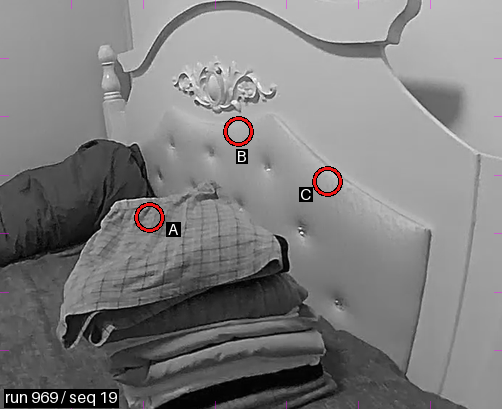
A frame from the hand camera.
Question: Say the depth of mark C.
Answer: Looks like 709 mm.

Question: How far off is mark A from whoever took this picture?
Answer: Roughly 595 mm.

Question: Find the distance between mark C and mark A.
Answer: It's about 287 mm.

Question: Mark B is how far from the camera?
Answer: Somewhere near 887 mm.

